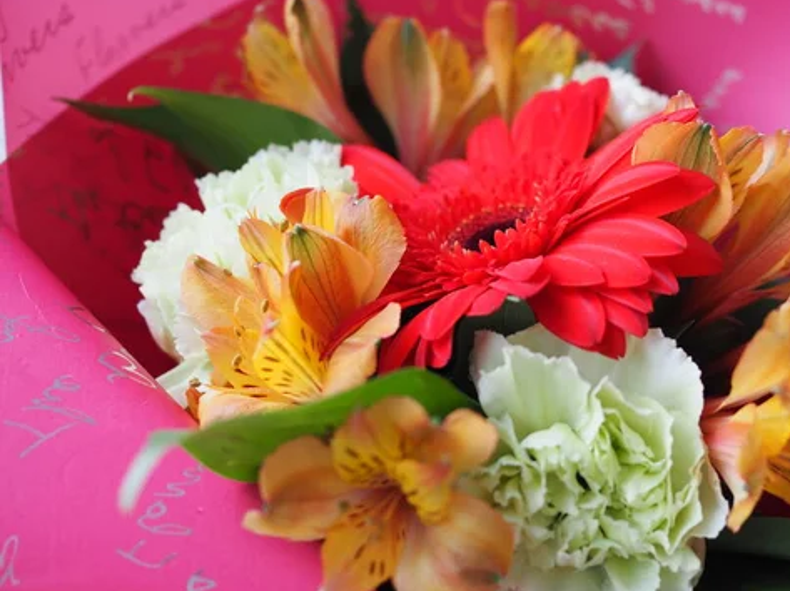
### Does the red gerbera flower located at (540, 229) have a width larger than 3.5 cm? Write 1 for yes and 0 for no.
1

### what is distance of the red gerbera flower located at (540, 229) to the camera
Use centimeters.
The camera is 44.8 cm from the red gerbera flower located at (540, 229).

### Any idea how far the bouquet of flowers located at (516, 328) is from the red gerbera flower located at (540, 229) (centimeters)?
It's about 2.8 cm.

